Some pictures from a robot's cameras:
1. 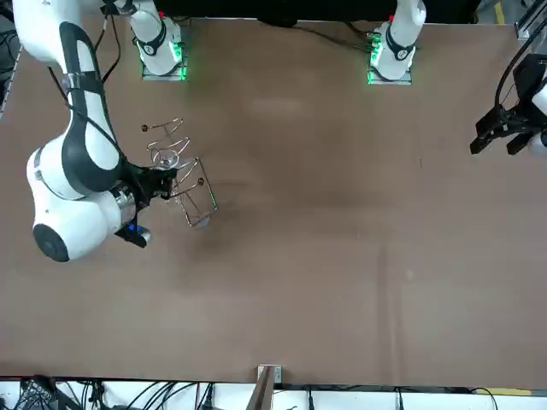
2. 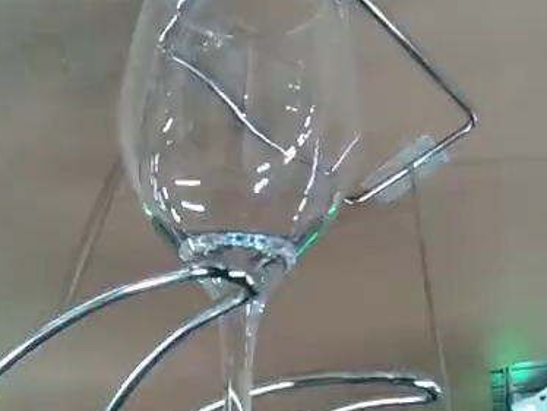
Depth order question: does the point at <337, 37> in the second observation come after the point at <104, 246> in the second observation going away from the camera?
No
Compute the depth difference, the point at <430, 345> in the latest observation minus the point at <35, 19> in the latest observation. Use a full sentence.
The range offset of the point at <430, 345> in the latest observation beyond the point at <35, 19> in the latest observation is 0.230 m.
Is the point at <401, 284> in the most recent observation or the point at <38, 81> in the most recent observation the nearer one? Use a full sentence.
The point at <401, 284> in the most recent observation and the point at <38, 81> in the most recent observation differ in depth, and the closer of them is the point at <38, 81> in the most recent observation.
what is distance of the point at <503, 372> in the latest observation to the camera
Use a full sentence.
The range from the camera to the point at <503, 372> in the latest observation is 0.621 m.
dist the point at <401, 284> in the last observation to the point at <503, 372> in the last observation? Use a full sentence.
distance from the point at <401, 284> in the last observation to the point at <503, 372> in the last observation is roughly 0.209 m
